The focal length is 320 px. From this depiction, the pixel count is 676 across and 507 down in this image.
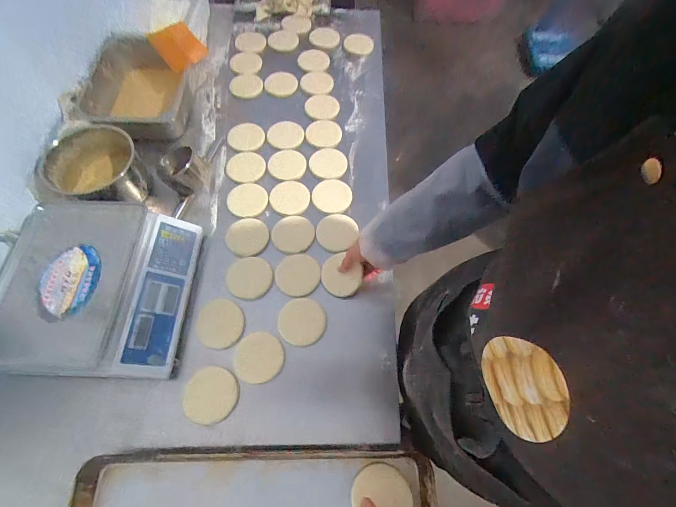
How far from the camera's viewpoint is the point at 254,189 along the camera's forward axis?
0.83 m

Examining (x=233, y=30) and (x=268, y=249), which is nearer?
(x=268, y=249)

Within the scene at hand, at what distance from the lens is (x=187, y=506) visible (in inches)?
22.39

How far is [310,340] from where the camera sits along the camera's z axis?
0.67 m

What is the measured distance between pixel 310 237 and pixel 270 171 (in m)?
0.22

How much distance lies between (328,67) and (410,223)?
2.530 feet

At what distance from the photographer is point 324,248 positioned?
30.32 inches

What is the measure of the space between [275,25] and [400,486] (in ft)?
4.27

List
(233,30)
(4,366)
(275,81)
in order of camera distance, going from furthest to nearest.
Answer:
1. (233,30)
2. (275,81)
3. (4,366)

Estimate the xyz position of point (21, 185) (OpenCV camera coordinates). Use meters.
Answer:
(-0.708, -0.152, 0.717)

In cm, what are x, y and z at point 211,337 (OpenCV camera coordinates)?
(-26.2, 17.4, 66.3)

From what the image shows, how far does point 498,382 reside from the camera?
0.28 metres

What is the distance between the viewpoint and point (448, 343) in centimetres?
43.2

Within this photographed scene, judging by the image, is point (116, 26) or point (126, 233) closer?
point (126, 233)

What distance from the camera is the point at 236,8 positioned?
3.447ft

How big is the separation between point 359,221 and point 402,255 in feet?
1.05

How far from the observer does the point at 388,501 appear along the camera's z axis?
0.56m

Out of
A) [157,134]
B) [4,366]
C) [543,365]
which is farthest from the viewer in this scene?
[157,134]

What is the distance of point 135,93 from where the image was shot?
100.5 centimetres

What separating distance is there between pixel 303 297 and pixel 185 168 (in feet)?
1.37

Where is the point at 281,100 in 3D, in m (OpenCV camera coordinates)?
(-0.181, -0.486, 1.017)

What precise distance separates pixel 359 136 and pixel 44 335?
85.5cm

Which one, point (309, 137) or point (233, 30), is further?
point (233, 30)
